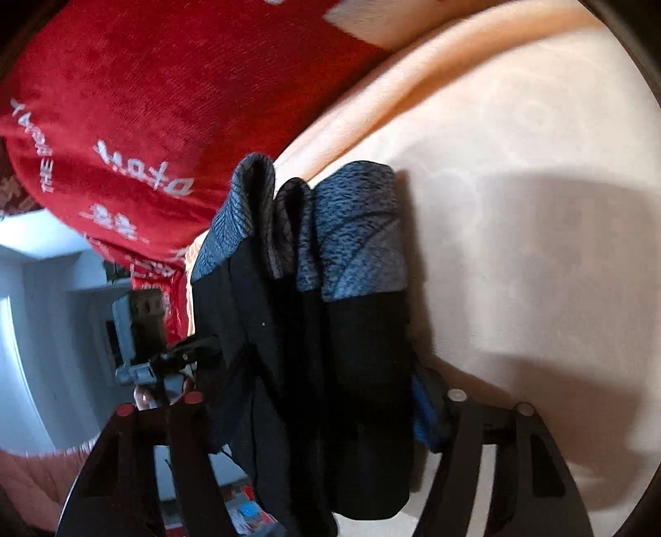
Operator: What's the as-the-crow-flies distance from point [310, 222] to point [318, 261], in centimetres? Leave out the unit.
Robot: 1.8
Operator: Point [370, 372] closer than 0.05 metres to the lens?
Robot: Nope
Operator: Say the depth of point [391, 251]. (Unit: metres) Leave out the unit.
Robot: 0.098
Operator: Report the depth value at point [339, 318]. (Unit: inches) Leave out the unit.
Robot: 3.8
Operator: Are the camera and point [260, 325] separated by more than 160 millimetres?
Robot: Nope
